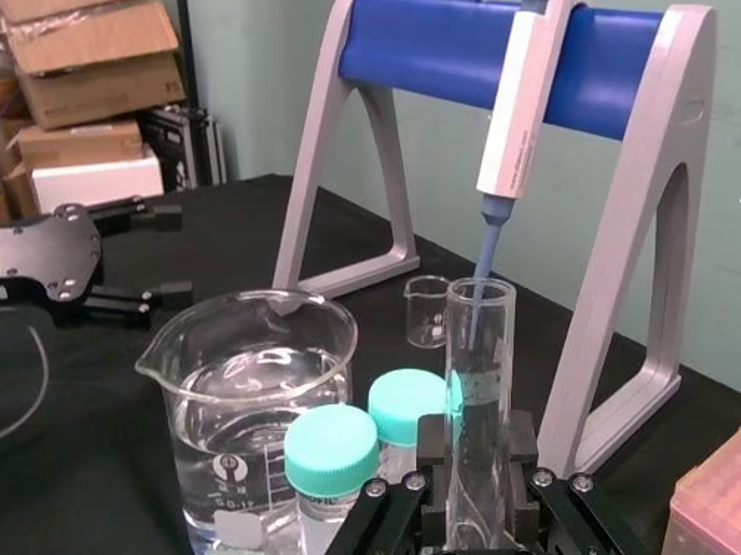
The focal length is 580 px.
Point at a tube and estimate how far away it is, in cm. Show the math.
Pixel: (481, 442)
Edge pixels: (447, 414), (508, 414)
Span in pixels = 508 - 447 = 61 px
True span ≈ 1.6 cm
Distance = focal length · true span / span in pixels = 580 · 1.6 / 61 = 15.2 cm
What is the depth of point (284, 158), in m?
1.49
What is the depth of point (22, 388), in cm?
40.9
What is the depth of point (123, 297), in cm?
34.3
